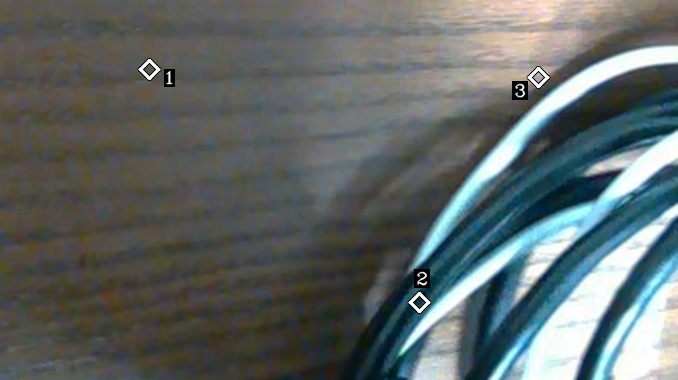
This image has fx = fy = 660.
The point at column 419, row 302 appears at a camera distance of 0.09 m.
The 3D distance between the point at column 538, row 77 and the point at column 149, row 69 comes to 0.06 m.
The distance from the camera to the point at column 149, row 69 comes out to 0.08 m.
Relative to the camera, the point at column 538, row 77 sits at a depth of 0.11 m.
